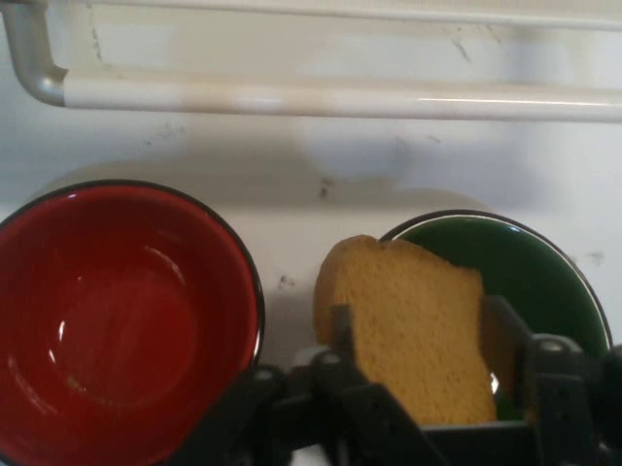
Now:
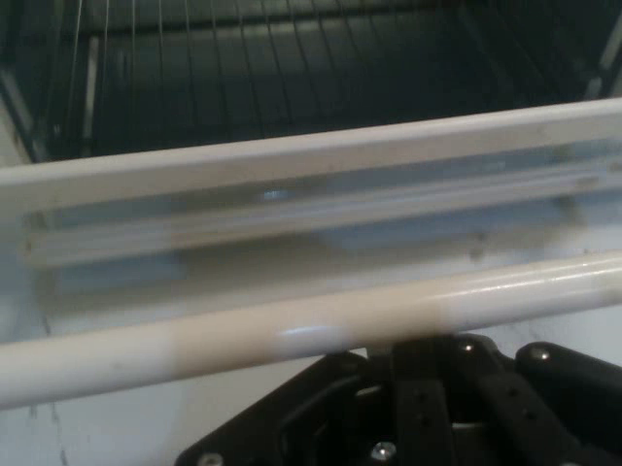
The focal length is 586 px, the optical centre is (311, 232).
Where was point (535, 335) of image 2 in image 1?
[488, 31]
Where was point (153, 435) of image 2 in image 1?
[166, 40]
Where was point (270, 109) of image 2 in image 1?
out of view
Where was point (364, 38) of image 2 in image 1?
out of view
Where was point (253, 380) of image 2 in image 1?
[251, 18]
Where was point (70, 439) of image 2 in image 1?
[100, 28]
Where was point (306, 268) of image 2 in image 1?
out of view
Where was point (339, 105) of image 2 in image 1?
out of view
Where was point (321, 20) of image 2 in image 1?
out of view
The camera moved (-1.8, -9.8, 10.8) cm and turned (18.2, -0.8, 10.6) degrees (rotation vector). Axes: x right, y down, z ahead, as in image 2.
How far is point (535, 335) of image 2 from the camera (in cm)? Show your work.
In image 1: (488, 31)
Lens distortion: small
With the camera's turn undone = (488, 31) rotated by (-18.2, 0.8, -10.6) degrees = (465, 196)
Parallax in y = 196 - 335 = -139 px
Pixels from centre = 196 - 232 = -36 px
Depth = (focal length × move down - pixels from centre × move ahead) / parallax = (586 × (-9.8) - (-36) × 10.8) / (-139) = (-5742.8 - (-388.8)) / (-139) = -5354 / (-139) = 38.5 cm
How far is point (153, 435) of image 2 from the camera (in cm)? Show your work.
In image 1: (166, 40)
Lens distortion: small
With the camera's turn undone = (166, 40) rotated by (-18.2, 0.8, -10.6) degrees = (166, 259)
Parallax in y = 259 - 435 = -176 px
Pixels from centre = 259 - 232 = 27 px
Depth = (focal length × move down - pixels from centre × move ahead) / parallax = (586 × (-9.8) - 27 × 10.8) / (-176) = (-5742.8 - 291.6) / (-176) = -6034.4 / (-176) = 34.3 cm
